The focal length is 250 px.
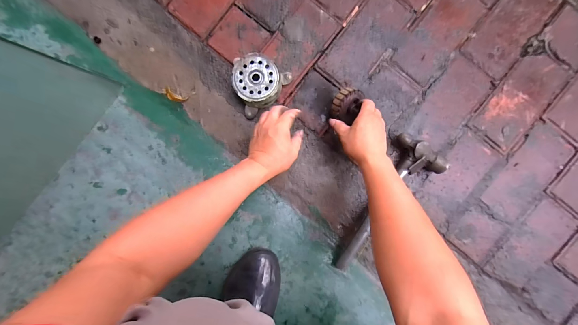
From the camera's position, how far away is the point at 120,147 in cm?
53.5

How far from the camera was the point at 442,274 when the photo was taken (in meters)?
0.280

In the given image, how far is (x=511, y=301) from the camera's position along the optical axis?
0.585 meters

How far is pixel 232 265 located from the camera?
0.517 metres

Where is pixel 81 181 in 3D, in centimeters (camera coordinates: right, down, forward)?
(-41.9, 3.9, 50.2)

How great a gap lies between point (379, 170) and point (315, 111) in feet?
0.780

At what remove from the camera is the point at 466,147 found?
0.566 metres

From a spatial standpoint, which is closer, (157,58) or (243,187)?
(243,187)

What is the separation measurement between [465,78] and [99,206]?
32.96 inches

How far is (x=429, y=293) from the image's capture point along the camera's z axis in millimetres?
277

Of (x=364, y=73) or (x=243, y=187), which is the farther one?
(x=364, y=73)

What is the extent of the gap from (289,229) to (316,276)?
0.118 metres

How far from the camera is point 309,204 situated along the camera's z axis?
574mm

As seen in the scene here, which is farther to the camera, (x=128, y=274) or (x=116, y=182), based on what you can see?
(x=116, y=182)

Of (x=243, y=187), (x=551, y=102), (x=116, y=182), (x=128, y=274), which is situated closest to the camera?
(x=128, y=274)

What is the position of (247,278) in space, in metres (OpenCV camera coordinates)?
(-0.081, 0.225, 0.481)

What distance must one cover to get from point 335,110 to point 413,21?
291 millimetres

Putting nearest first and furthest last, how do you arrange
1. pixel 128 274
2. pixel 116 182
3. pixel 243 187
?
pixel 128 274 < pixel 243 187 < pixel 116 182

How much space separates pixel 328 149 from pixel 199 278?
385mm

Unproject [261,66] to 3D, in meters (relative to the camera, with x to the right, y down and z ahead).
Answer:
(-0.057, -0.200, 0.516)

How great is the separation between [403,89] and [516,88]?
25.5 centimetres

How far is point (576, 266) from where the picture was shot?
580mm

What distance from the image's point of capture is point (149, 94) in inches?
22.62
